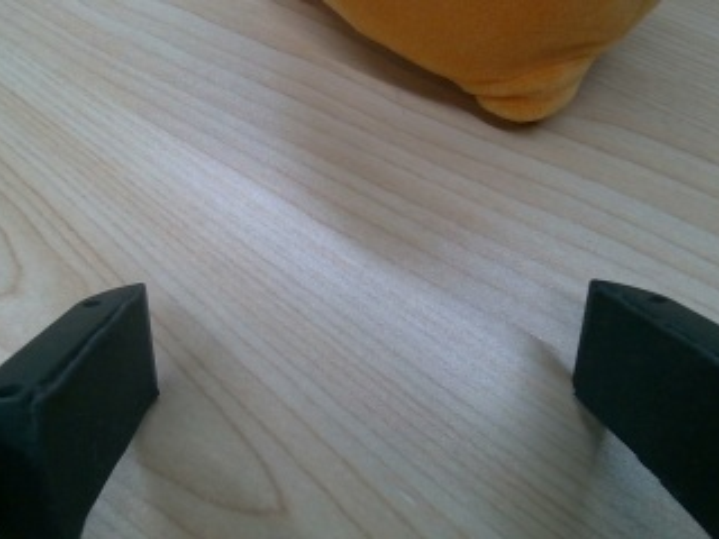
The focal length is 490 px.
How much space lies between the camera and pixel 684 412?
0.067m

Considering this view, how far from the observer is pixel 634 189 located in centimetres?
13.0

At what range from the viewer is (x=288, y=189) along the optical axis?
123mm

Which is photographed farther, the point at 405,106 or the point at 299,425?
the point at 405,106

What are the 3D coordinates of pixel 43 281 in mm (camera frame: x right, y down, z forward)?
(-73, 3, 107)

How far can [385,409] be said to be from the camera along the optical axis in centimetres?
9.9

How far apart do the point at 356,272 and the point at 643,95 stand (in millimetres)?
103

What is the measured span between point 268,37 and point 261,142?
0.044 meters

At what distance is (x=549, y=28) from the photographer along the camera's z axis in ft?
0.357

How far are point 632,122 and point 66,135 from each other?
157 millimetres

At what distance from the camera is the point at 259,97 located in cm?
13.8

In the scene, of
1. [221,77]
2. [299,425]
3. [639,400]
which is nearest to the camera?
[639,400]

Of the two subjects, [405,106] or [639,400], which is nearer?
[639,400]

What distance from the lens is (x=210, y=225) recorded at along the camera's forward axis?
117 mm

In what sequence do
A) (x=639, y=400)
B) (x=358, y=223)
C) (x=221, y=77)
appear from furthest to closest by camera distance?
(x=221, y=77) → (x=358, y=223) → (x=639, y=400)

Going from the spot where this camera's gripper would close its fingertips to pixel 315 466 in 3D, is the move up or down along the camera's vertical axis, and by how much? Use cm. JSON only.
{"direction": "down", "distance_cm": 3.1}

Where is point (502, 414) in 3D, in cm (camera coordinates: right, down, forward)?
(2.8, 2.9, 10.1)

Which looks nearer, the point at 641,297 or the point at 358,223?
the point at 641,297

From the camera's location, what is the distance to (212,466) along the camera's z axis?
92 millimetres

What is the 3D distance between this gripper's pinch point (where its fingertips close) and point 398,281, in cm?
1.0

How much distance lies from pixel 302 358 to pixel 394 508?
0.111 ft

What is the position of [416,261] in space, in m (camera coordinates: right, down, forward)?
(0.013, -0.002, 0.116)

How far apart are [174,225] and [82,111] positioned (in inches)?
1.97

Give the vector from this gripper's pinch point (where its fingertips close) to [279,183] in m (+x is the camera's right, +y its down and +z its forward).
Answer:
(-0.020, -0.029, 0.011)

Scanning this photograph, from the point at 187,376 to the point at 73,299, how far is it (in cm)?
3.3

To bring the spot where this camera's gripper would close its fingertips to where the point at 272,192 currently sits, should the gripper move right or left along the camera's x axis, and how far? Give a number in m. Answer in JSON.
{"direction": "left", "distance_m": 0.022}

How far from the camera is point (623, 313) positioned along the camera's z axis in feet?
0.256
